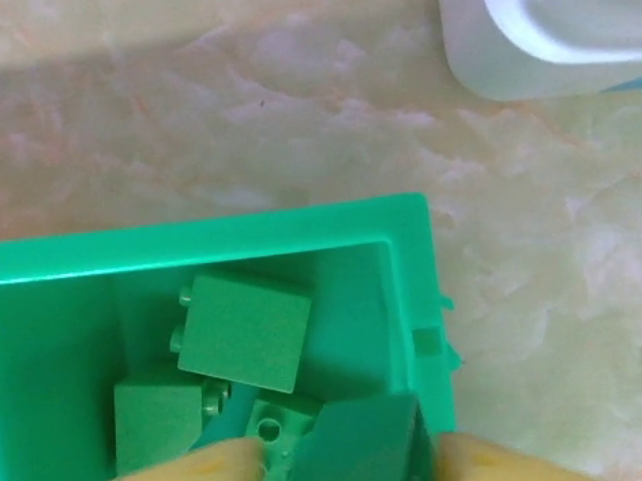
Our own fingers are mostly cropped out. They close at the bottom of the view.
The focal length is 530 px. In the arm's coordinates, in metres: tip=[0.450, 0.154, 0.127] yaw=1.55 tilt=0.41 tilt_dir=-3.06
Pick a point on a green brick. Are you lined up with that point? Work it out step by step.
Green brick: pixel (360, 463)
Spot straight below the gripper: (347, 460)
Gap right in the picture: about 0.002 m
Gap up in the picture: about 0.003 m
Picture right, in the arm's axes = (cos(yaw), sin(yaw)) = (cos(1.55), sin(1.55)) = (0.021, 1.000)
Picture up, in the arm's axes = (-sin(yaw), cos(yaw)) = (-1.000, 0.021)
Move = gap right * picture right + gap up * picture up = 0.002 * (0.021, 1.000) + 0.003 * (-1.000, 0.021) = (-0.003, 0.002) m
New position = tip + move = (0.450, 0.154) + (-0.003, 0.002) = (0.447, 0.156) m
Length of the move = sqrt((-0.003)^2 + 0.002^2) = 0.004 m
Lined up (within 0.02 m)? 0.004 < 0.02, so yes
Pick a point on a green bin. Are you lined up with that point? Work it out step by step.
Green bin: pixel (171, 252)
Spot straight below the gripper: (347, 460)
Gap right in the picture: about -0.042 m
Gap up in the picture: about 0.036 m
Picture right, in the arm's axes = (cos(yaw), sin(yaw)) = (cos(1.55), sin(1.55)) = (0.021, 1.000)
Picture up, in the arm's axes = (-sin(yaw), cos(yaw)) = (-1.000, 0.021)
Move = gap right * picture right + gap up * picture up = -0.042 * (0.021, 1.000) + 0.036 * (-1.000, 0.021) = (-0.037, -0.041) m
New position = tip + move = (0.450, 0.154) + (-0.037, -0.041) = (0.413, 0.113) m
Length of the move = sqrt((-0.037)^2 + (-0.041)^2) = 0.055 m
Lined up (within 0.02 m)? 0.055 >= 0.02, so no
